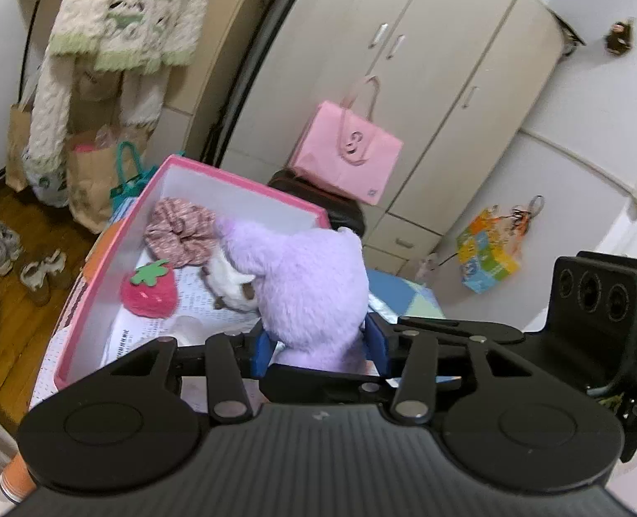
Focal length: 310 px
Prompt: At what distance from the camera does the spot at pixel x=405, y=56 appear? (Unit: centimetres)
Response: 86 cm

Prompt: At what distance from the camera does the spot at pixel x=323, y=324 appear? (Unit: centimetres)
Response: 13 cm

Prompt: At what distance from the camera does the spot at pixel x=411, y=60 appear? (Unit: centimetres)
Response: 87 cm

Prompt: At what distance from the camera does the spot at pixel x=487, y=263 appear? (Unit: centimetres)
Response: 94 cm

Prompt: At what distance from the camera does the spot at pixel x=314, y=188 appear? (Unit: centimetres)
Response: 102 cm

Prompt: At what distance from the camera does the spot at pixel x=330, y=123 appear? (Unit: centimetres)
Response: 93 cm

